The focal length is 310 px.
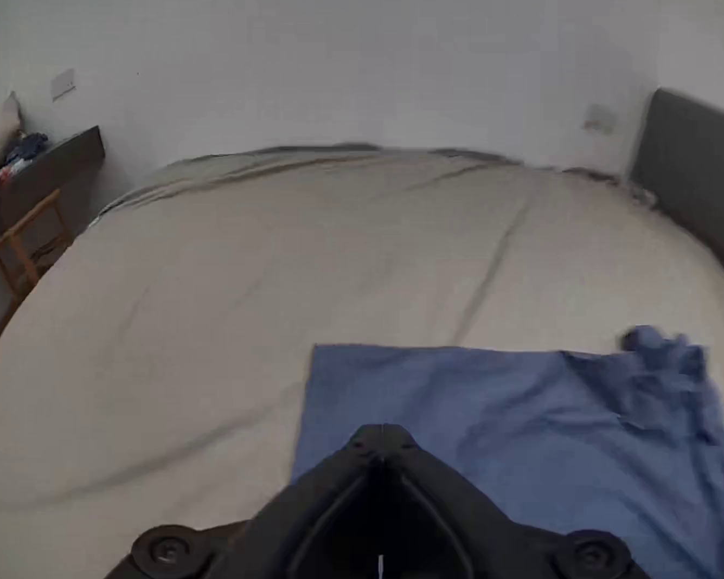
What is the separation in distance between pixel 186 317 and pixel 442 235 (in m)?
0.456

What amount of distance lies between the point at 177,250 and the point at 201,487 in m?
0.468

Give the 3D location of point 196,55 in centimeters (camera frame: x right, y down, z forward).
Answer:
(-56.8, -78.0, 74.1)

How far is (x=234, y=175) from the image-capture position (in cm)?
86.7

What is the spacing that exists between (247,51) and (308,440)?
108.2 centimetres

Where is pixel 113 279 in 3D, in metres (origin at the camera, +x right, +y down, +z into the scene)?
(-0.497, -0.022, 0.489)

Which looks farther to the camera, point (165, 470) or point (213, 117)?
point (213, 117)

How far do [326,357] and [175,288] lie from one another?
305 mm

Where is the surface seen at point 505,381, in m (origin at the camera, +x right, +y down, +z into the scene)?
(0.160, 0.104, 0.312)

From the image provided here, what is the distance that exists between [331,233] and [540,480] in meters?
0.503

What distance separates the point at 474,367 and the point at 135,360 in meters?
0.441

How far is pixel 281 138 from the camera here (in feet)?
3.169

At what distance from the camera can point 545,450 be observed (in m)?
0.244

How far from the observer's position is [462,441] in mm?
263

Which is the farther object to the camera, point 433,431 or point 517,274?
point 517,274

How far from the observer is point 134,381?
317mm

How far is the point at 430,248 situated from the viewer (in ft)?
1.719

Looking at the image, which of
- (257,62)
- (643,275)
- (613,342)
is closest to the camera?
(613,342)

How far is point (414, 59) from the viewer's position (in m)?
0.796

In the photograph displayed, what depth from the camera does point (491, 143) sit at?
0.971m

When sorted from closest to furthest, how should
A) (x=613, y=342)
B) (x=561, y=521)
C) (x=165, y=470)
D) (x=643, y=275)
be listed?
(x=561, y=521)
(x=165, y=470)
(x=613, y=342)
(x=643, y=275)

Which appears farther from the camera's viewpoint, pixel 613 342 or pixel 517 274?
pixel 517 274

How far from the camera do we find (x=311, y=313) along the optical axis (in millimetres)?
408
